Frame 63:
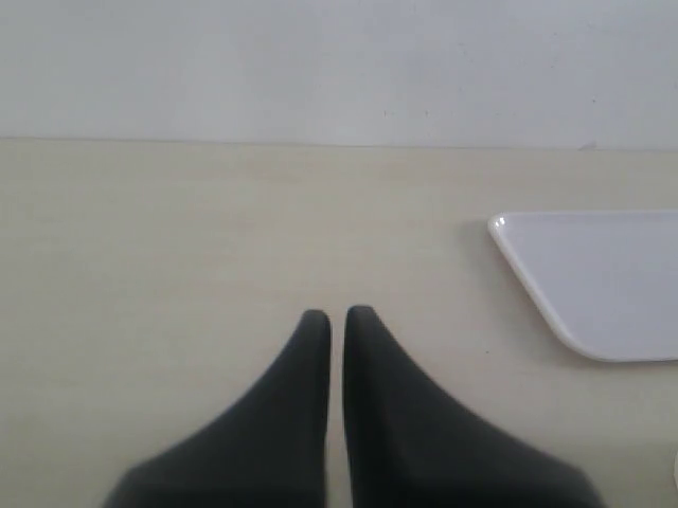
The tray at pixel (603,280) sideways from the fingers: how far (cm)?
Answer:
Roughly 22.1 cm to the right.
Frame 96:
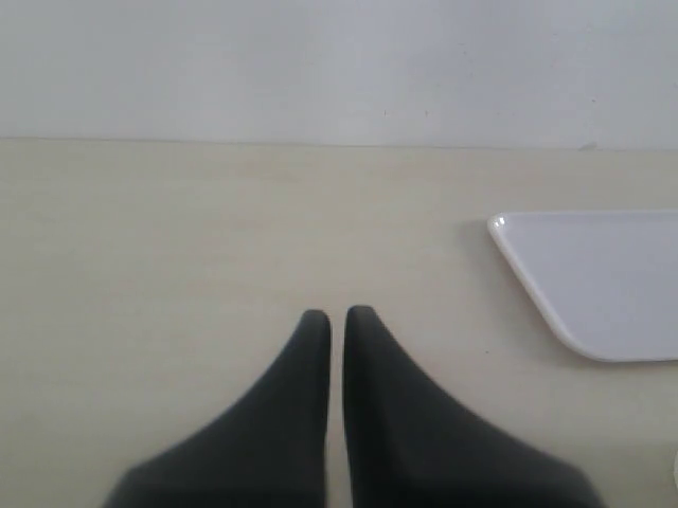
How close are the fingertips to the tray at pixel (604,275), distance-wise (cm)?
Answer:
I'd put it at 39.7 cm.
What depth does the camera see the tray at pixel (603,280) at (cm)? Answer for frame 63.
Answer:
44.0 cm or so.
